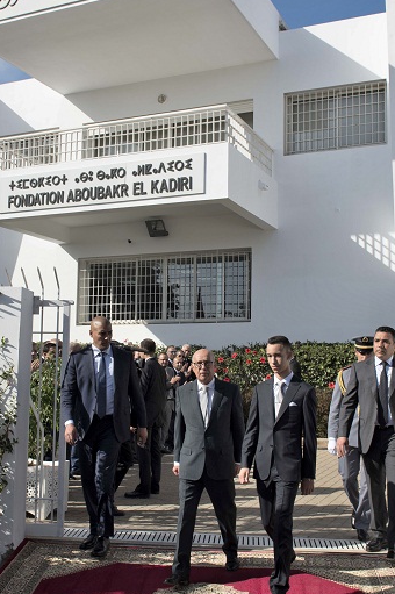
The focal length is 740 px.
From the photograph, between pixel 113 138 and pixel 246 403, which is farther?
pixel 113 138

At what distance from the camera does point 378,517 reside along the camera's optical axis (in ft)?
21.1

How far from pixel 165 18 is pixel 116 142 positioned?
286cm

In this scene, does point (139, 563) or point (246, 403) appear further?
point (246, 403)

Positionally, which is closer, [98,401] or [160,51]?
[98,401]

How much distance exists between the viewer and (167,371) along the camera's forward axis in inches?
483

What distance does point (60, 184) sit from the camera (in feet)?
50.7

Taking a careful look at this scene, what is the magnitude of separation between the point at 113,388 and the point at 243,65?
1223cm

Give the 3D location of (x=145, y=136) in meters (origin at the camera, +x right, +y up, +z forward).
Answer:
(-1.13, 3.51, 16.17)

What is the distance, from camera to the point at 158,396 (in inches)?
358

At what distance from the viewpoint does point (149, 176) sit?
1468 centimetres

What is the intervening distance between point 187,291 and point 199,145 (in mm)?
3840

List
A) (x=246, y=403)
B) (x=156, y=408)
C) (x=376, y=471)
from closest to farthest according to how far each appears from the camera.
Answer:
(x=376, y=471) → (x=156, y=408) → (x=246, y=403)

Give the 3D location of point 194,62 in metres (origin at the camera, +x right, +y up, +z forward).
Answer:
(-0.07, 5.32, 16.72)

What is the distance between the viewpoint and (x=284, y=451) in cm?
533

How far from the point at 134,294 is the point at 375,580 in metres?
12.5

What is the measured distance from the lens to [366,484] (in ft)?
22.2

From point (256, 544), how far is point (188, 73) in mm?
13004

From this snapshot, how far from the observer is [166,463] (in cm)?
1190

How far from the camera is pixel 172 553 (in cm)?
618

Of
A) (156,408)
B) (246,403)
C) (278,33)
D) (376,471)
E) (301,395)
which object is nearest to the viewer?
(301,395)

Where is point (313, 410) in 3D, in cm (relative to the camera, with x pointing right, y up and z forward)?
(84, -83, 540)

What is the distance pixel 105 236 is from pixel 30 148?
2655mm
